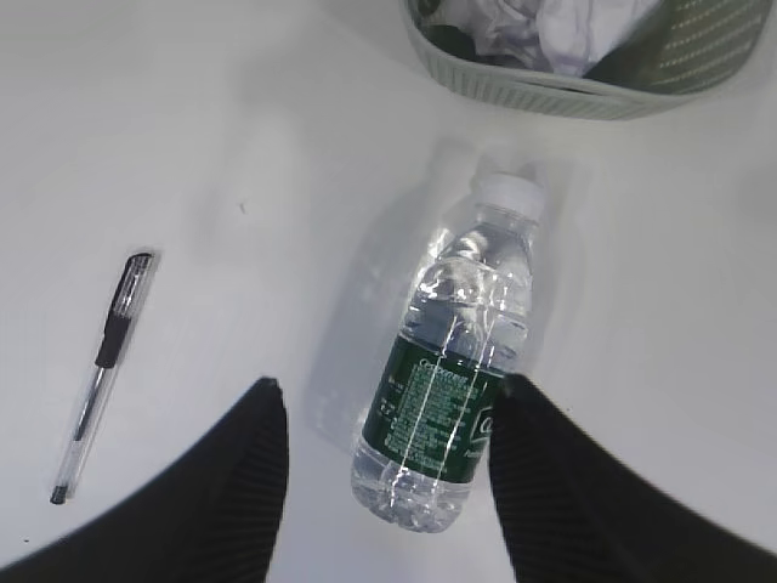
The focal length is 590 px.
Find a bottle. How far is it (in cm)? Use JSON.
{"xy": [425, 436], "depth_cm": 27.5}
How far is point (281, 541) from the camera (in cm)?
33.9
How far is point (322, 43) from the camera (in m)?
0.336
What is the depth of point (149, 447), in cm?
34.3
